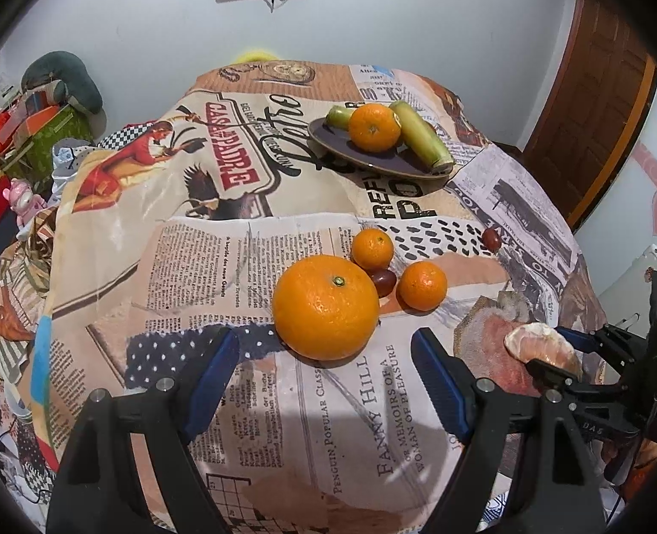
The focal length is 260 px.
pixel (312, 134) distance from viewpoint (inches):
10.9
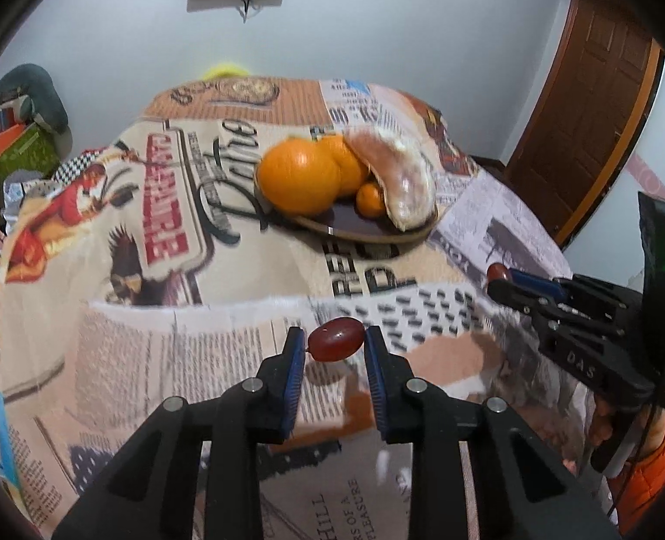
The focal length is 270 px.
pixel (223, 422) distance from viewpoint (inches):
2.3
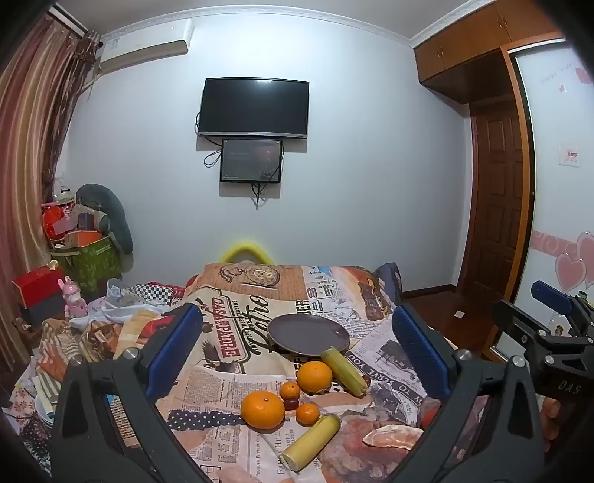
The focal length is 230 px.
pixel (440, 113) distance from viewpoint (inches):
63.2
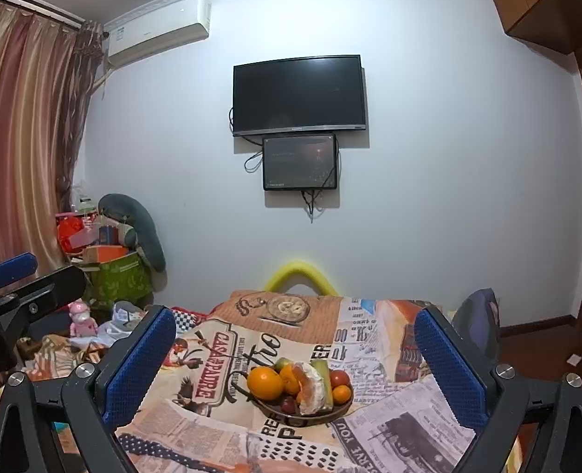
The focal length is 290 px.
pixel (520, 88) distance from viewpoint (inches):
46.6
